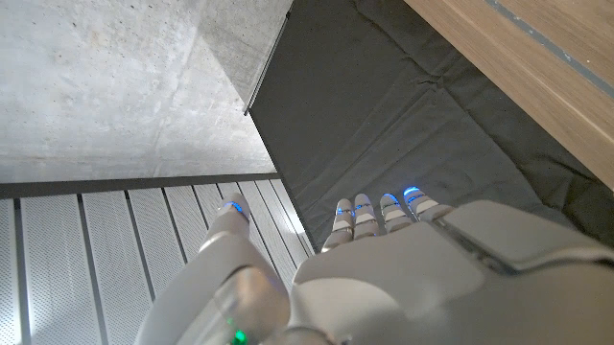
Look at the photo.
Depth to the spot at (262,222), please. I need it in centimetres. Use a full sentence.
Seen from the camera, the spot at (262,222) lies at a depth of 183cm.

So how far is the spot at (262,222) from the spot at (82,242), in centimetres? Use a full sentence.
The straight-line distance between the spot at (262,222) and the spot at (82,242) is 106cm.

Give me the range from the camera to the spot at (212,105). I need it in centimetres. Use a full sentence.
Measured from the camera, the spot at (212,105) is 127cm away.

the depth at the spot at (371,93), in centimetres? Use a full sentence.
The z-distance from the camera to the spot at (371,93) is 78cm.

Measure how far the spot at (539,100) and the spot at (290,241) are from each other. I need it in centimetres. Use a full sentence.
A straight line from the spot at (539,100) to the spot at (290,241) would be 174cm long.

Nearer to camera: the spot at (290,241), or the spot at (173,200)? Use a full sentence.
Of the spot at (290,241) and the spot at (173,200), the shallower in depth is the spot at (173,200).

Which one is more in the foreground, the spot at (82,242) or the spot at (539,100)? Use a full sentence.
Between the spot at (82,242) and the spot at (539,100), the one more in the foreground is the spot at (539,100).

